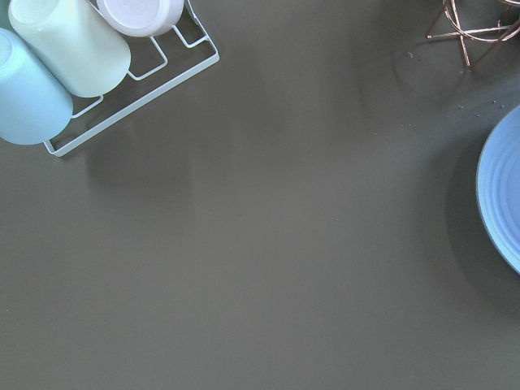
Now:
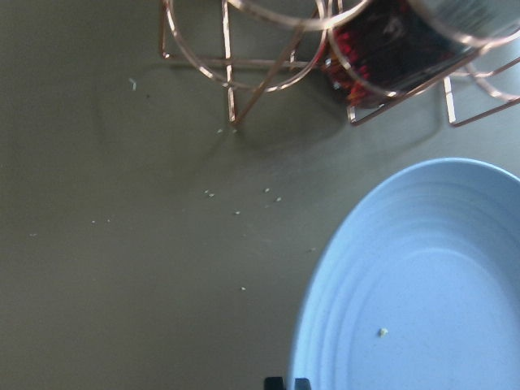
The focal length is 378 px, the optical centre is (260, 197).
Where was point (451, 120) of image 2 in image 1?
out of view
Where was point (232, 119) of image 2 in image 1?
[468, 64]
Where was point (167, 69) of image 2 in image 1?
[427, 44]
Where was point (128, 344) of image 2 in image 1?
[429, 186]
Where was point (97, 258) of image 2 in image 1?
[407, 144]
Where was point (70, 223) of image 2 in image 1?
[391, 128]
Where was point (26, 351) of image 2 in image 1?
[380, 188]
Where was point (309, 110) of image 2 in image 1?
[514, 53]
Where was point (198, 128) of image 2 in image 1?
[449, 72]
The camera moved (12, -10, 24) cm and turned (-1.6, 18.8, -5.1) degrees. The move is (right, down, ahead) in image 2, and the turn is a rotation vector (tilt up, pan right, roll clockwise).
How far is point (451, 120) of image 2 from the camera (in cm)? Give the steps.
In image 1: out of view, so can't triangulate
Depth: about 30.7 cm
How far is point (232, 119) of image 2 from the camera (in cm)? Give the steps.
In image 1: (468, 64)
Lens distortion: small
With the camera's turn undone = (468, 64) rotated by (1.6, -18.8, 5.1) degrees = (338, 80)
Shift in x = 338 - 232 = 106 px
Pixels from centre = 338 - 260 = 78 px
Depth = (focal length * move right - pixels from centre * move ahead) / shift = (378 * 12 - 78 * 24) / 106 = (4536 - 1872) / 106 = 2664 / 106 = 25.1 cm
